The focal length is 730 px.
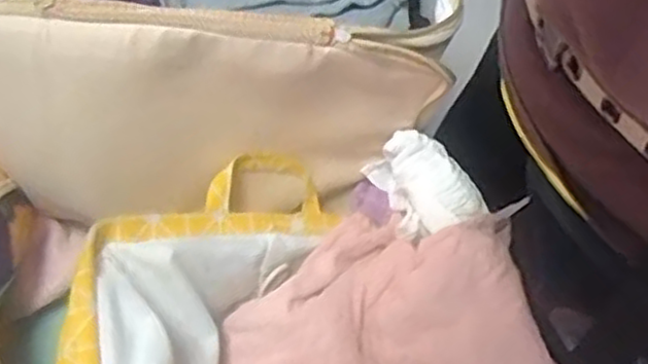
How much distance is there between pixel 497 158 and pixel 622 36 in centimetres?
66.4

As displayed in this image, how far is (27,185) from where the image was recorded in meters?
0.642

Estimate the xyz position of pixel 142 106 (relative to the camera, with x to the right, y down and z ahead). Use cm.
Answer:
(-13.7, -5.8, 54.7)

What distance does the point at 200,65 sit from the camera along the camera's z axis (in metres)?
0.531

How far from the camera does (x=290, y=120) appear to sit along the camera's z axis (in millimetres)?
603

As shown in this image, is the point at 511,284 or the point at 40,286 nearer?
the point at 511,284

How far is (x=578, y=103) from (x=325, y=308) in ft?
0.878

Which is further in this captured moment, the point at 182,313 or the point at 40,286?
the point at 40,286

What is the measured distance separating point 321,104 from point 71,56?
199 mm

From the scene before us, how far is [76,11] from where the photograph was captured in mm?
498

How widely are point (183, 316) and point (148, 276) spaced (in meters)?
0.040

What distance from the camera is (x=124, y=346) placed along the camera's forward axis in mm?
485

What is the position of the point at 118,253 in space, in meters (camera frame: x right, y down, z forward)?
(-0.154, 0.052, 0.553)

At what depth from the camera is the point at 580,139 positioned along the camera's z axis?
406mm

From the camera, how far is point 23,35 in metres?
0.495

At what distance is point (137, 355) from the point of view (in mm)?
481

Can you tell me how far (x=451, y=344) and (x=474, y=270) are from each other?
0.198 feet

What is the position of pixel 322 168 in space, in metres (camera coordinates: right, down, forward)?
(-0.002, -0.014, 0.658)

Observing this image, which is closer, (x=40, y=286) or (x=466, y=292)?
(x=466, y=292)

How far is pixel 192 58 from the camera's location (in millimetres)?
523

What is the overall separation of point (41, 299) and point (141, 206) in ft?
0.464
